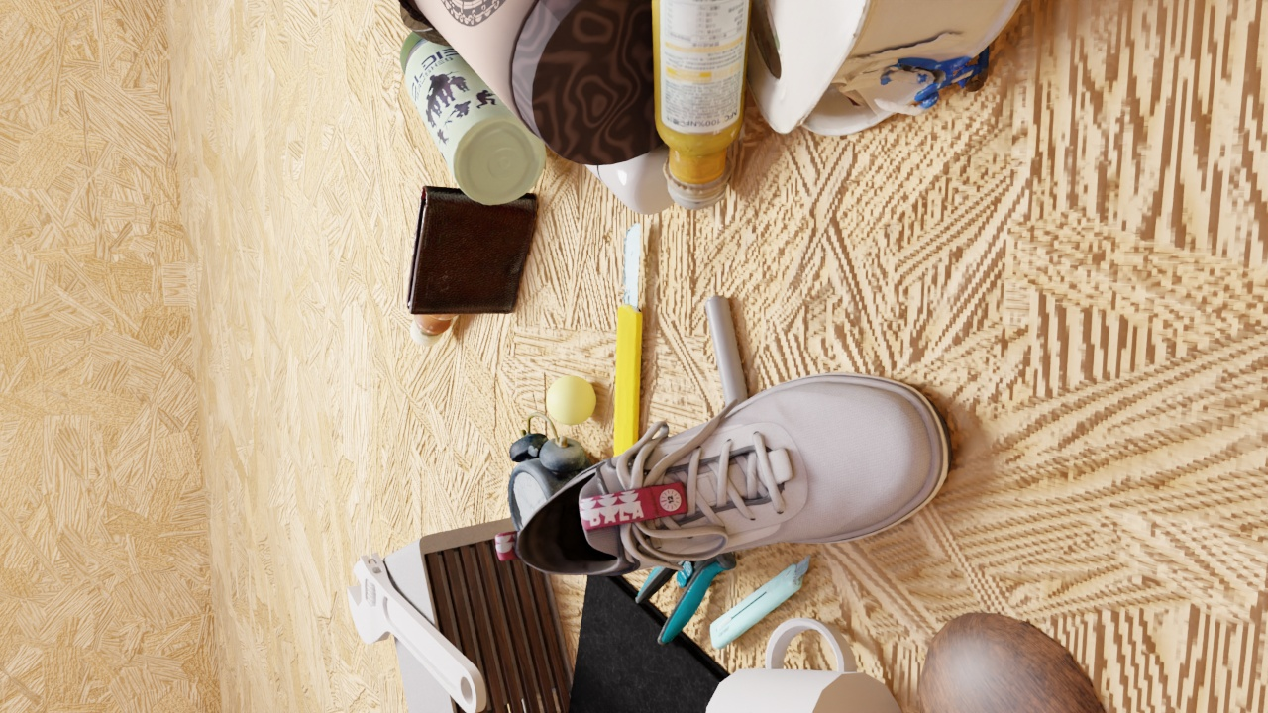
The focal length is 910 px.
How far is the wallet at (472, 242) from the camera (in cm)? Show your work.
Edge pixels: (414, 248), (529, 248)
Physical size parallel to the image plane ≈ 10.1 cm
Size in pixels = 529 - 414 = 115 px
Depth = focal length × physical size / size in pixels = 910 × 10.1 / 115 = 79.9 cm
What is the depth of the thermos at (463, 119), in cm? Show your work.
Edge pixels: (401, 49), (533, 186)
Physical size parallel to the image plane ≈ 16.4 cm
Size in pixels = √((533 - 401)² + (186 - 49)²) = 190 px
Depth = focal length × physical size / size in pixels = 910 × 16.4 / 190 = 78.5 cm
